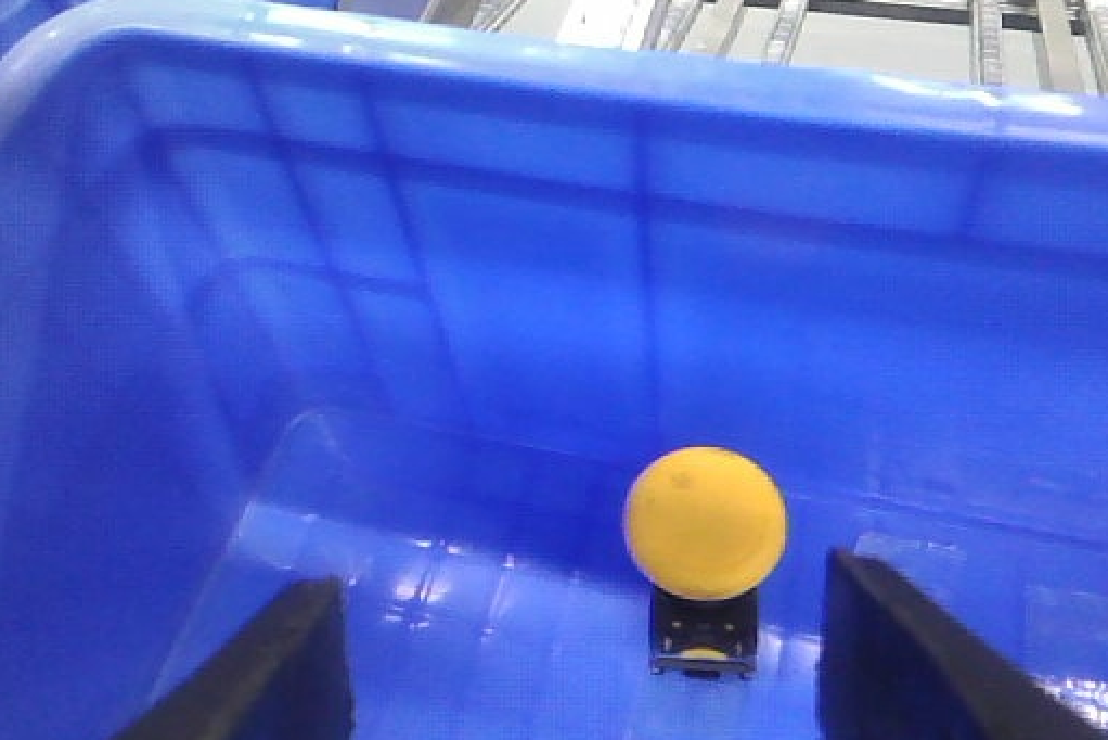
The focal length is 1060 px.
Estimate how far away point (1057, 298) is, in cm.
23.5
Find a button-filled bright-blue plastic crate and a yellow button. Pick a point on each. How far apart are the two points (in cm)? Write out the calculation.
Button-filled bright-blue plastic crate: at (261, 294), depth ≈ 32.2 cm
Yellow button: at (705, 511), depth ≈ 25.4 cm
Difference in the image plane ≈ 13.6 cm
Depth difference = 32.2 - 25.4 = 6.8 cm
Straight-line distance = √(difference in the image plane² + depth difference²) = √(13.6² + 6.8²) = 15.2 cm
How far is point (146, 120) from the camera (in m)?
0.26
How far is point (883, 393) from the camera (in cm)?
28.0
